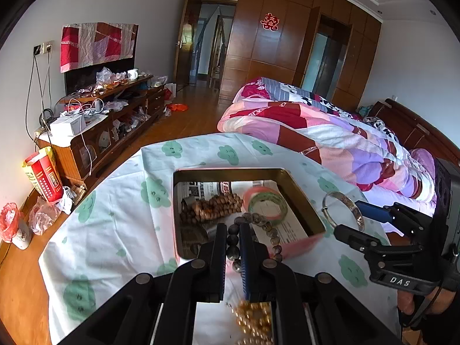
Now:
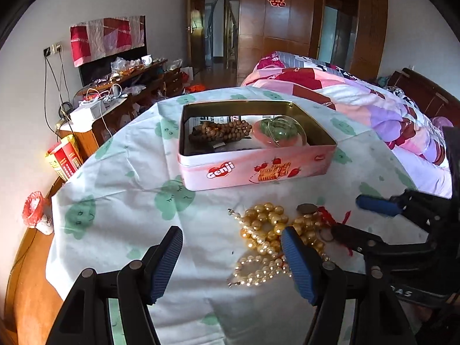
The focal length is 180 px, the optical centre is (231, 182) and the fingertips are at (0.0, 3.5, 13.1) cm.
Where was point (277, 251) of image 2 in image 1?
[267, 334]
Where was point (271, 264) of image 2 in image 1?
[262, 344]
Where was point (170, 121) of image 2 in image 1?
[156, 181]
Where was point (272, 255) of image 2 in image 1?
[263, 338]
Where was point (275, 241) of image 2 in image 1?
[266, 327]
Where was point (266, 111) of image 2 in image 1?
[257, 177]
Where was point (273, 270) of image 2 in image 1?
out of view
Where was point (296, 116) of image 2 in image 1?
[286, 182]
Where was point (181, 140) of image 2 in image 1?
[175, 228]
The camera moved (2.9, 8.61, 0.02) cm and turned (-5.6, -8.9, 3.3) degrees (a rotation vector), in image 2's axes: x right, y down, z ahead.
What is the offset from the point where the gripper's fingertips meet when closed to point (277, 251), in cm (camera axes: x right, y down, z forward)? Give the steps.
Match in image 1: (267, 334)
Lens distortion: too large to triangulate
Depth ≈ 14.1 cm
Right of the camera ≈ 3.9 cm
Down from the camera ≈ 5.8 cm
Offset = (right, down, depth) − fingertips = (3.9, 5.8, 14.1) − (0.0, 3.5, 13.1) = (3.9, 2.3, 1.0) cm
Between the fingers? no
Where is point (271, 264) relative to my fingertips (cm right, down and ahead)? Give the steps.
Match in image 1: (262, 344)
Lens distortion: too large to triangulate
Depth ≈ 13.5 cm
Right of the camera ≈ 3.3 cm
Down from the camera ≈ 6.8 cm
Offset = (right, down, depth) − fingertips = (3.3, 6.8, 13.5) − (0.0, 3.5, 13.1) = (3.3, 3.3, 0.4) cm
Between the fingers? no
